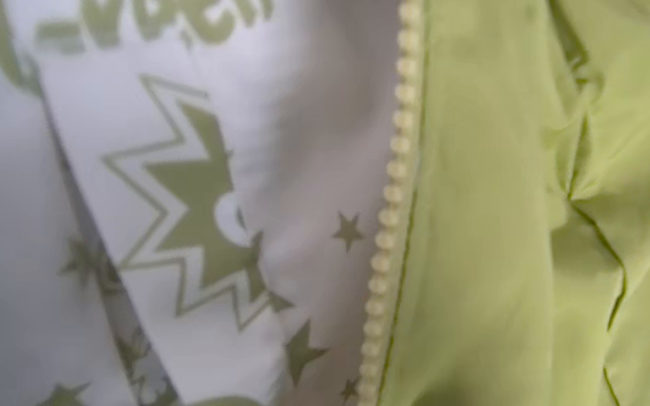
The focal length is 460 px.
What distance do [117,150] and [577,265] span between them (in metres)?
0.13

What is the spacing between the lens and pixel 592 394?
144 millimetres

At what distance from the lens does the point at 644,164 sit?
0.474 feet

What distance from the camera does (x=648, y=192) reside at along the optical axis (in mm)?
145

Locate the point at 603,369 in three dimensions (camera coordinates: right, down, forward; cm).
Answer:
(10.8, 6.1, 15.6)

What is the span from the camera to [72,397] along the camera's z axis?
0.312 ft

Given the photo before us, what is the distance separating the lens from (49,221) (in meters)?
0.09

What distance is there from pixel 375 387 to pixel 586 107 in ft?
0.33

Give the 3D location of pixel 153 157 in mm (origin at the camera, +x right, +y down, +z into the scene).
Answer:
(-27, -7, 89)

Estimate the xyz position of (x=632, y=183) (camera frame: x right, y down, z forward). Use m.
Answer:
(0.110, -0.008, 0.145)

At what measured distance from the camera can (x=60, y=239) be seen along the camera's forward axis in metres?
0.09

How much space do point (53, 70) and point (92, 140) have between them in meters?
0.01

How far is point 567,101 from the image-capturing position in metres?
0.12

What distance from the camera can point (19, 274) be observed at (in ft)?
0.29

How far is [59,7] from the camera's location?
8.2cm

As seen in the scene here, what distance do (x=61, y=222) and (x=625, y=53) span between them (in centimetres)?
14.3

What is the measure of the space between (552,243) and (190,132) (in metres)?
0.11
